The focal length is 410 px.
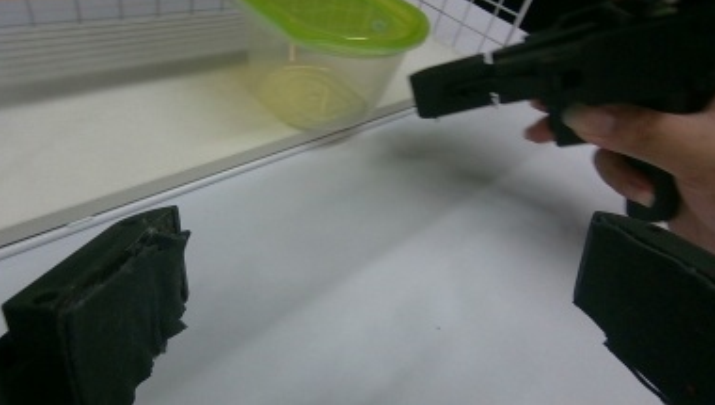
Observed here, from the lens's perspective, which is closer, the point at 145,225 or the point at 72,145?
the point at 145,225

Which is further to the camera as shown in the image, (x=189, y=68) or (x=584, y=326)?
(x=189, y=68)

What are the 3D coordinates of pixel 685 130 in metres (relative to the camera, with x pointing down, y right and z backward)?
(-0.030, 0.138, -0.177)

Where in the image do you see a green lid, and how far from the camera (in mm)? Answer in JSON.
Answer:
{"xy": [330, 42], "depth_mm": 189}

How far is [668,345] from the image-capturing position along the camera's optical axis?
0.234 feet

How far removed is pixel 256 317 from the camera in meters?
0.164

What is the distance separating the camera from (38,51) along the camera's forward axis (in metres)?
0.226

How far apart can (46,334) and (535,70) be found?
19.4 centimetres

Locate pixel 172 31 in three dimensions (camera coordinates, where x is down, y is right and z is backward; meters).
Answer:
(-0.119, -0.129, -0.281)

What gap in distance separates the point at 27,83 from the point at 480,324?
10.13 inches

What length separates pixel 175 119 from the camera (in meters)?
0.217

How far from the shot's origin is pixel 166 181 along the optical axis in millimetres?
189

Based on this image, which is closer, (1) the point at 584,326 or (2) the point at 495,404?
(2) the point at 495,404

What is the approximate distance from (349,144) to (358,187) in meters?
0.040

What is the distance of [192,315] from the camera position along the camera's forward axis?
158 mm

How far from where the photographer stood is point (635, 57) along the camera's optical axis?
16.4 cm

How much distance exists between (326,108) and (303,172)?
0.126 feet

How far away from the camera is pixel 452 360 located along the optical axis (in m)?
0.173
